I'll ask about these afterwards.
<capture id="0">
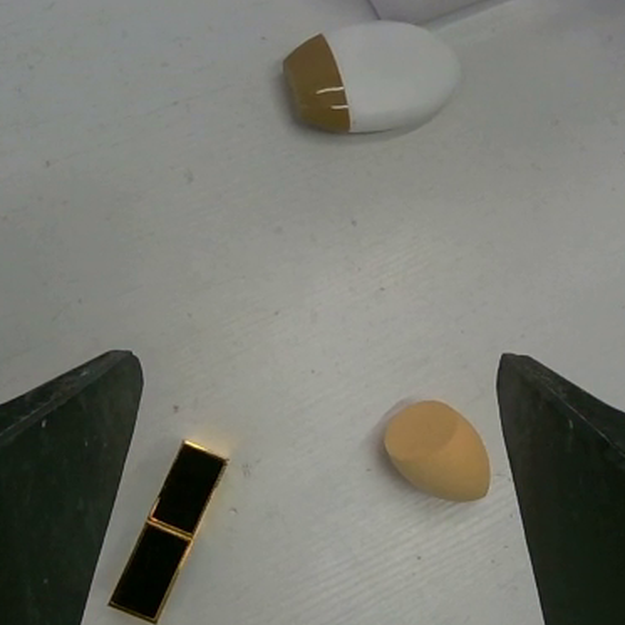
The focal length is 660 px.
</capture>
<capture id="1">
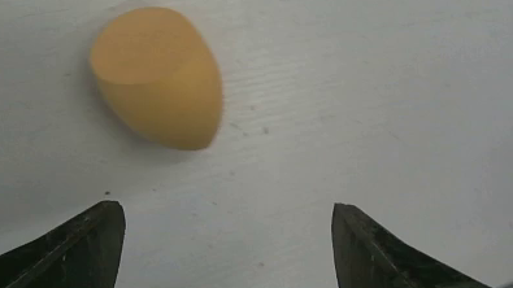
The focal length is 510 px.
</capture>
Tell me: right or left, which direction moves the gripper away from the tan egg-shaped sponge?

Right

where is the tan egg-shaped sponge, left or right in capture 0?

Right

